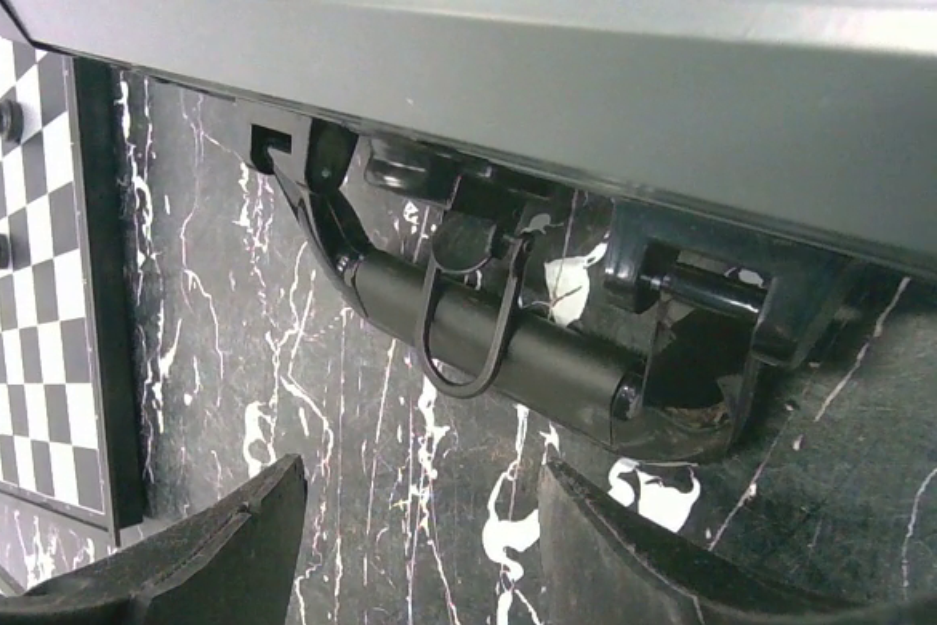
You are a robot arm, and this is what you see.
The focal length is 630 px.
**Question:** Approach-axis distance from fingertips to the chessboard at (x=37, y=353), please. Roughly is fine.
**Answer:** 0.18 m along the approach axis.

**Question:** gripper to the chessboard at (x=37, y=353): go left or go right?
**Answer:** Going by the photo, left.

